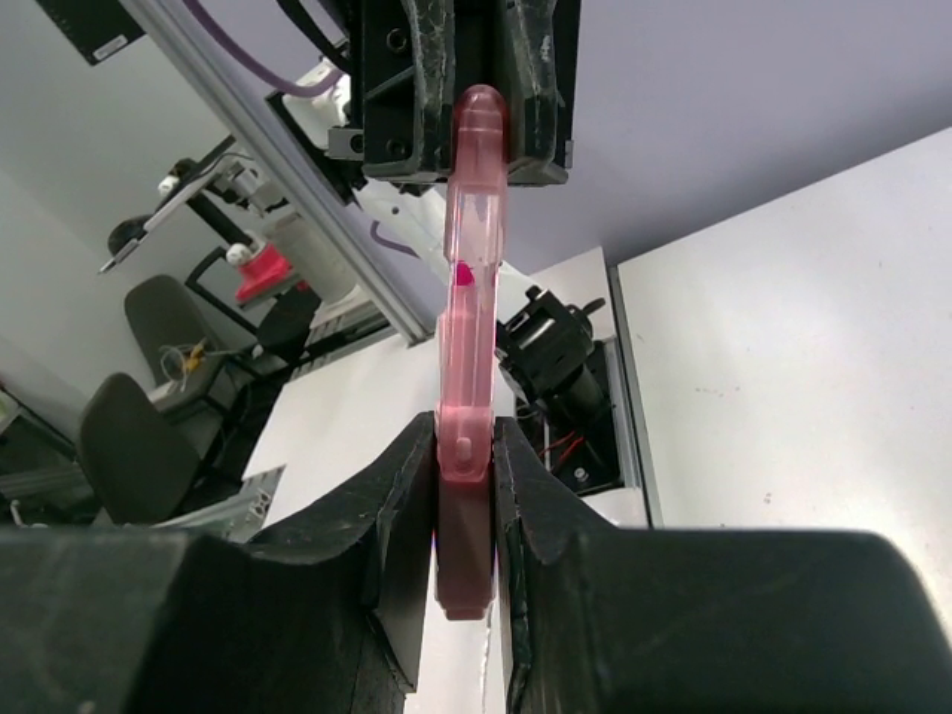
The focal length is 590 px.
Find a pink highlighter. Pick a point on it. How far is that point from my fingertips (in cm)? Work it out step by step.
Where the fingertips would meet: pixel (466, 428), depth ≈ 14.9 cm
Pink highlighter: pixel (478, 182), depth ≈ 12.2 cm
Ahead = object depth - fingertip depth = 12.2 - 14.9 = -2.7 cm
Right of the fingertips ≈ 0.4 cm
Down from the fingertips ≈ -5.5 cm
Distance = √(ahead² + right² + down²) = √((-2.7)² + 0.4² + (-5.5)²) = 6.1 cm
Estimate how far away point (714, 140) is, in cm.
70.5
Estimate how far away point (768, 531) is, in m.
0.04
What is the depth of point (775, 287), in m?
0.59
